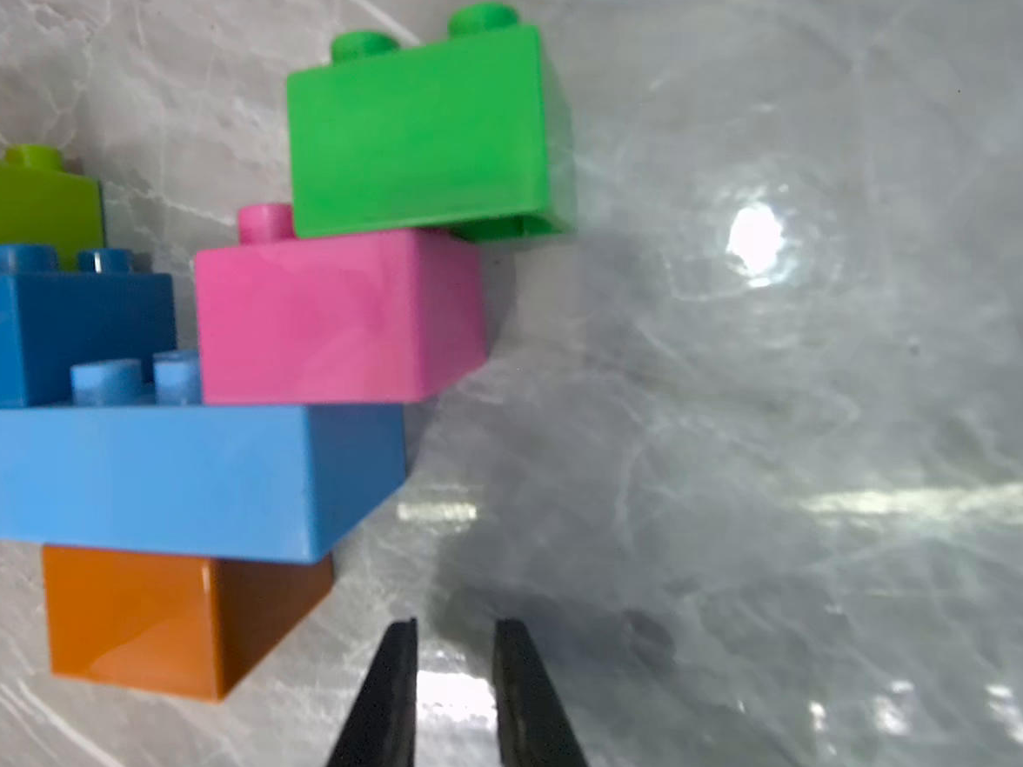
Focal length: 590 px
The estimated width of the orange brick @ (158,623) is 18 mm.
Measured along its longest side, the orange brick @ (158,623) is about 36 mm.
